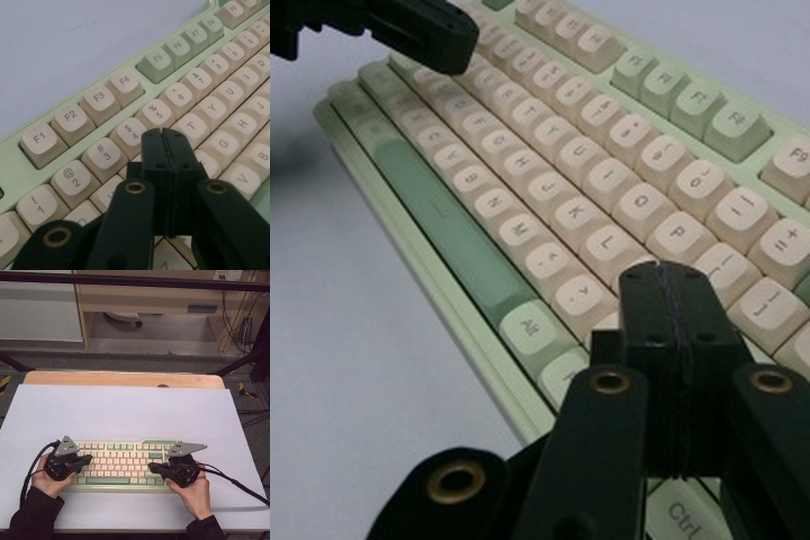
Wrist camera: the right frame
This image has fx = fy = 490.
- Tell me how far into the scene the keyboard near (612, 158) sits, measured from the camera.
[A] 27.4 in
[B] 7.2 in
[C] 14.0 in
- B
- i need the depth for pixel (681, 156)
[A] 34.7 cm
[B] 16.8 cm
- B
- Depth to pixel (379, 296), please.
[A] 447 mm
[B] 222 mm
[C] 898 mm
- B
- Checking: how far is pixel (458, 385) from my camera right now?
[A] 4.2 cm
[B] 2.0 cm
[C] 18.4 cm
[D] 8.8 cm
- C
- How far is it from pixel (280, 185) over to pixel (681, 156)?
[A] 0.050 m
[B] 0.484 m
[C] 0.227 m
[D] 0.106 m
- C
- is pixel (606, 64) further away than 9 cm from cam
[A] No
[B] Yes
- B
